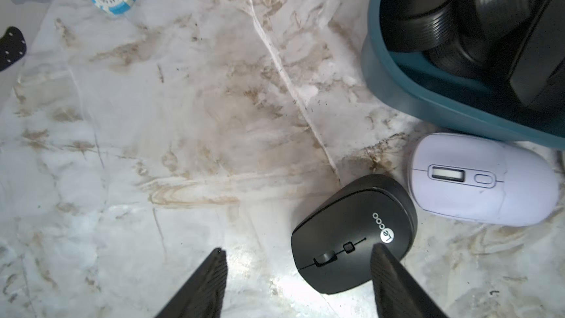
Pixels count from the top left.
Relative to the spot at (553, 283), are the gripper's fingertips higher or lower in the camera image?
In the camera image, the gripper's fingertips appear higher than the spot at (553, 283).
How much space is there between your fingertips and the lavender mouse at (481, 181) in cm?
The gap from the gripper tips to the lavender mouse at (481, 181) is around 13.6 centimetres.
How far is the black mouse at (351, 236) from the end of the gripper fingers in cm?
Distance from the claw tips to the black mouse at (351, 236) is estimated at 7.1 centimetres.
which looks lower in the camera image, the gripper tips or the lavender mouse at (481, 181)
The gripper tips are lower in the camera image.
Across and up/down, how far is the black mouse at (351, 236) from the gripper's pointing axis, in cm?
Aligning the claw with the black mouse at (351, 236) in the gripper's frame takes 3.9 centimetres right and 4.0 centimetres down.
